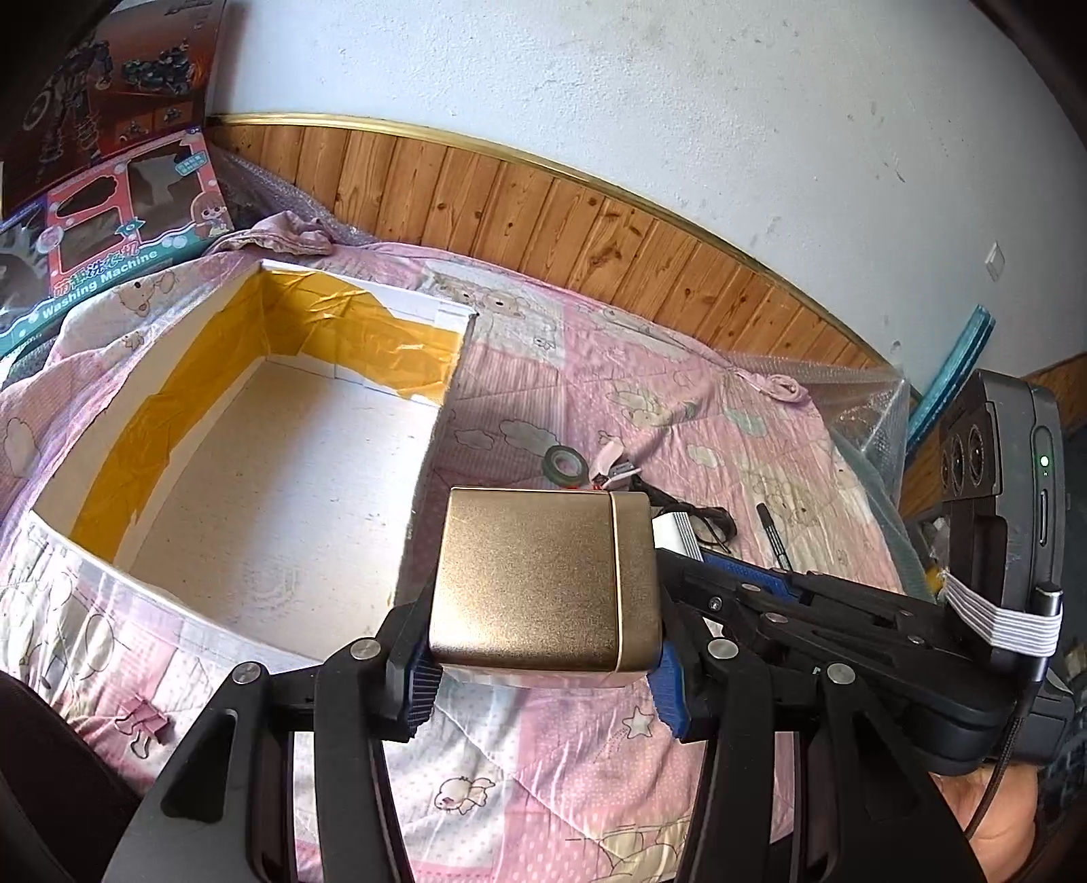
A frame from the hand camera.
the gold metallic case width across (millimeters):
51
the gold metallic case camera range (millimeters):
90
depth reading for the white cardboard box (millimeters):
282
